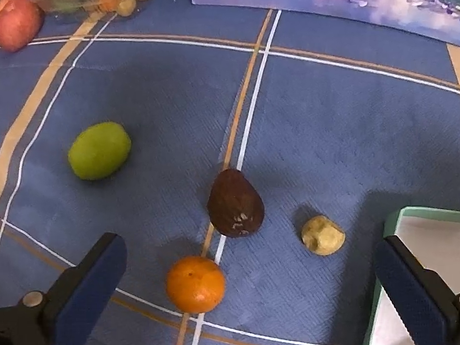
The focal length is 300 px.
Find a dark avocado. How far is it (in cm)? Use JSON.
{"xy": [235, 210], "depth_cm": 17.3}
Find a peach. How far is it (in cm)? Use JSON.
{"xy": [14, 22], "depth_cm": 28.1}
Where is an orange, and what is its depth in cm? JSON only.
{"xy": [194, 284], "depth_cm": 15.4}
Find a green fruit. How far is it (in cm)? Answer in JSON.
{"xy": [98, 152], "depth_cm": 19.5}
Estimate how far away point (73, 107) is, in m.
0.25
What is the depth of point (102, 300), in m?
0.08
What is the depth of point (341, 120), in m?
0.22
